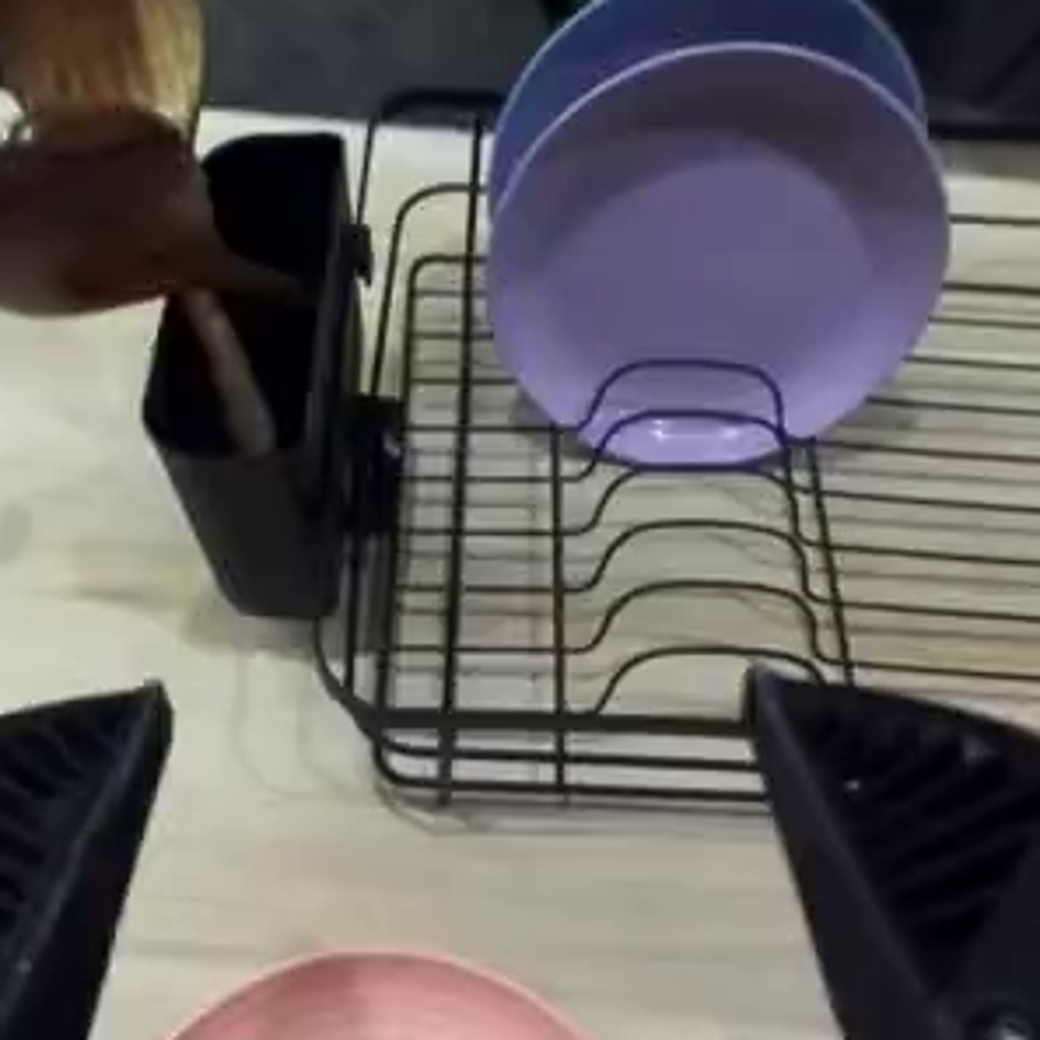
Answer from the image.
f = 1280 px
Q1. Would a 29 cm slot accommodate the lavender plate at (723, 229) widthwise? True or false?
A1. True.

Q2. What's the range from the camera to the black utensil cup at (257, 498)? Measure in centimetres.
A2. 39.7

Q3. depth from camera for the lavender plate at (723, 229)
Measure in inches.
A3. 19.4

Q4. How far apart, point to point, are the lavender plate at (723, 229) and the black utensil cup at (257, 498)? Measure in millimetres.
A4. 221

